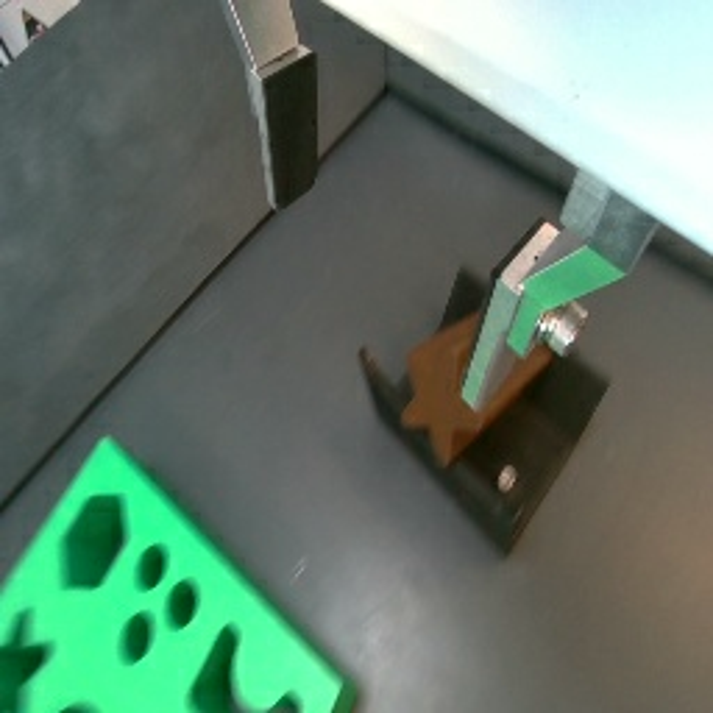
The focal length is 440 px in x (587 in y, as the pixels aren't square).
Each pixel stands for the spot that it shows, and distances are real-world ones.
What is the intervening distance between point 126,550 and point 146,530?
0.052ft

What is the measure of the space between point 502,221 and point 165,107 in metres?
0.324

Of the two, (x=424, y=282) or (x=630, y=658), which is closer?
(x=630, y=658)

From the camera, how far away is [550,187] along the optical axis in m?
0.393

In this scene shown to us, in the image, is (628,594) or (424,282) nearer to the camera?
(628,594)

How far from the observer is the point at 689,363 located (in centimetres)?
30.7

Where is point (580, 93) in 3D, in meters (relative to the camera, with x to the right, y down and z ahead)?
(0.036, -0.031, 0.067)

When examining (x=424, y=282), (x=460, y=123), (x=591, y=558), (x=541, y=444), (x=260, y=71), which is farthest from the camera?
(x=460, y=123)

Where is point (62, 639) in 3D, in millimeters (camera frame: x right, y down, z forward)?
(-185, 136, 280)

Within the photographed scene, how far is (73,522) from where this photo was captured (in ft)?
1.028

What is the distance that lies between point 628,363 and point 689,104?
0.304 meters

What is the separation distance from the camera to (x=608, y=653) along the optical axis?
0.254 metres

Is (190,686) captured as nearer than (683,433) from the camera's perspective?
Yes

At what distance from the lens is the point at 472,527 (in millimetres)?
299

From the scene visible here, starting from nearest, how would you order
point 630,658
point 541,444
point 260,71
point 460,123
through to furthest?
1. point 260,71
2. point 630,658
3. point 541,444
4. point 460,123

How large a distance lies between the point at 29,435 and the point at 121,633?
0.205m

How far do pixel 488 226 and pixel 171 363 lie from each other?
1.017 ft

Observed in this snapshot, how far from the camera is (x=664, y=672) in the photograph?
245 millimetres

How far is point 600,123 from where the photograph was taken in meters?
0.066

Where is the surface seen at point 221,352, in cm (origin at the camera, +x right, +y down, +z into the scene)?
(-11.8, -0.5, 40.6)

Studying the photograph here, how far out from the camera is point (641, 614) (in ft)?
0.845

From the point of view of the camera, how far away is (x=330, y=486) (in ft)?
1.091

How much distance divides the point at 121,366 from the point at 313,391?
0.639 feet
